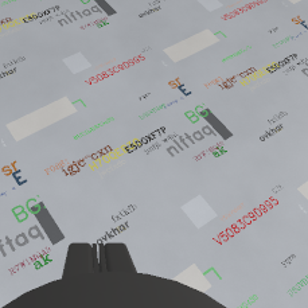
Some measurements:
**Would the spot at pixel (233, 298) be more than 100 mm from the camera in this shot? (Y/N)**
Y

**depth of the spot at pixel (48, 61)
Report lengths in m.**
0.331 m

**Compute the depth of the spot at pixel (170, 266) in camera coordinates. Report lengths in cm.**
27.3 cm

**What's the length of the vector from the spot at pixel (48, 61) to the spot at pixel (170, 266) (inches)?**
7.3 in

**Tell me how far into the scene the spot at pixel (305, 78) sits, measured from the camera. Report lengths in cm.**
38.3 cm

